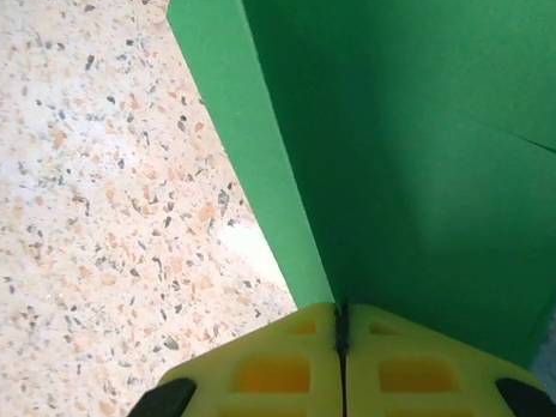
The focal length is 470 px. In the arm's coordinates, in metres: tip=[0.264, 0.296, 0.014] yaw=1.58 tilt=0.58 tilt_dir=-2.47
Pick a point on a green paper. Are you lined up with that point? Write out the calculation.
Green paper: pixel (419, 42)
Spot straight below the gripper: (351, 321)
Error right in the image ≈ 0.016 m
Error up in the image ≈ 0.055 m
Image right, in the arm's axes = (cos(yaw), sin(yaw)) = (cos(1.58), sin(1.58)) = (-0.009, 1.000)
Image up, in the arm's axes = (-sin(yaw), cos(yaw)) = (-1.000, -0.009)
Move = error right * image right + error up * image up = 0.016 * (-0.009, 1.000) + 0.055 * (-1.000, -0.009) = (-0.055, 0.016) m
Target = tip + move = (0.264, 0.296) + (-0.055, 0.016) = (0.209, 0.312) m
Length of the move = sqrt((-0.055)^2 + 0.016^2) = 0.057 m
Lined up (within 0.02 m)? 0.057 >= 0.02, so no
